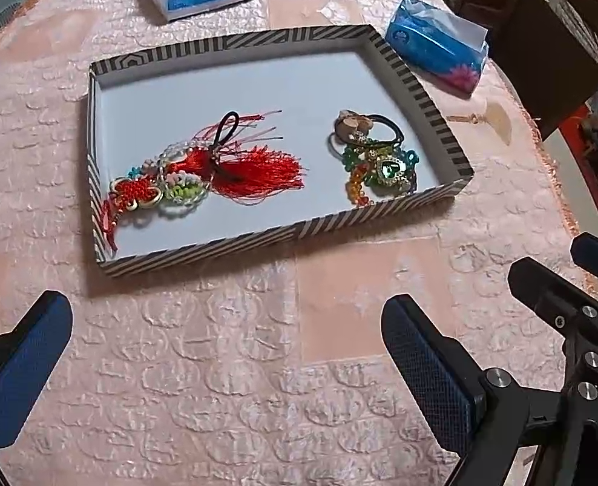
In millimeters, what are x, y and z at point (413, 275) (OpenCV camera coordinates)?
(98, 29, 308)

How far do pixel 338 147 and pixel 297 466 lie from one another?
278mm

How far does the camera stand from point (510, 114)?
416 mm

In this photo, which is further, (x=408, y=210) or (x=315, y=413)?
(x=408, y=210)

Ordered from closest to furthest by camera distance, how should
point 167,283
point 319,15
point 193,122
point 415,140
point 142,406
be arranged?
point 142,406, point 167,283, point 193,122, point 415,140, point 319,15

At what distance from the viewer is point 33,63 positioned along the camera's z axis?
34.0 centimetres

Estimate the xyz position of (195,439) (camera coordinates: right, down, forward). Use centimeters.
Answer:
(-6.5, 14.1, 23.1)

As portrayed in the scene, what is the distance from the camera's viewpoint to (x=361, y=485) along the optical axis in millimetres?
235

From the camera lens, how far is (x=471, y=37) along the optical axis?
0.371m

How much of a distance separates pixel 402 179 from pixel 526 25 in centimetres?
82.9

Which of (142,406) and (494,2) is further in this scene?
(494,2)

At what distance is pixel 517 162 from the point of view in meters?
0.390

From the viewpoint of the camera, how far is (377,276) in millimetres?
303

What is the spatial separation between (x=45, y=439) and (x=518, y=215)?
0.481 m

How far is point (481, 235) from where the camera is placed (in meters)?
0.337

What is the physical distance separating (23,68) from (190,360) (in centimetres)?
40.9

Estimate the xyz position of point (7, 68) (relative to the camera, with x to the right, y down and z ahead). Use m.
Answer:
(-0.368, -0.220, 0.330)

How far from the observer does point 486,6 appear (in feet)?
5.320

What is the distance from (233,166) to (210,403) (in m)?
0.197

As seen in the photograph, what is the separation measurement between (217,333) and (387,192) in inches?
7.60

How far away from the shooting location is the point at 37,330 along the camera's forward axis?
83 millimetres

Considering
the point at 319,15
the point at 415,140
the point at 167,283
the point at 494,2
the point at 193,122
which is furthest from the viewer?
the point at 494,2

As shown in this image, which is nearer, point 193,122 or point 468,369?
point 468,369
